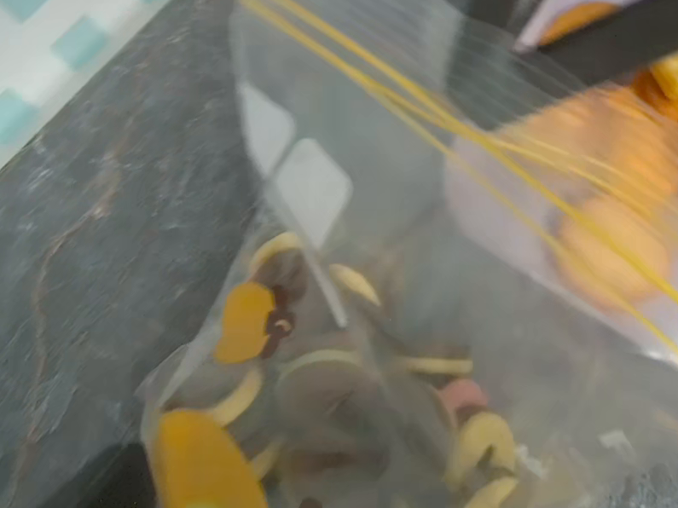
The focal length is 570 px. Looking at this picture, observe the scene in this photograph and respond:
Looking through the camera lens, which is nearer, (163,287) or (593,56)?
(593,56)

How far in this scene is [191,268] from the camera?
0.916 ft

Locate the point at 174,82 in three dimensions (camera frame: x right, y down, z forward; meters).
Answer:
(-0.089, -0.091, 0.320)

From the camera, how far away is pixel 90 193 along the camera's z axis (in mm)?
311

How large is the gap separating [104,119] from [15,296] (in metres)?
0.09

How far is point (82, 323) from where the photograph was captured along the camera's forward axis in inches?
11.32

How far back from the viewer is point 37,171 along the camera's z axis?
1.071 feet

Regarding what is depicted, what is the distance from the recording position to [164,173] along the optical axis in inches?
11.88

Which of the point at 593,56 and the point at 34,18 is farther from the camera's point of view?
the point at 34,18

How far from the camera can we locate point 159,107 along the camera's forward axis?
0.32 metres

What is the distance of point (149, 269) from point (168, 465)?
0.389 feet

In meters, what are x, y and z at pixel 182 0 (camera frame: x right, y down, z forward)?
(-0.093, -0.144, 0.340)

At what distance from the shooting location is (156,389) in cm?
26.5

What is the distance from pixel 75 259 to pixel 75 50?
14.3 cm

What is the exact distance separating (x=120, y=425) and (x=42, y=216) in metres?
0.12

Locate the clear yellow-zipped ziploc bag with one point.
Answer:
[470,284]

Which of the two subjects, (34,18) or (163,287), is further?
(34,18)

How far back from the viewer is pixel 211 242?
0.28 meters
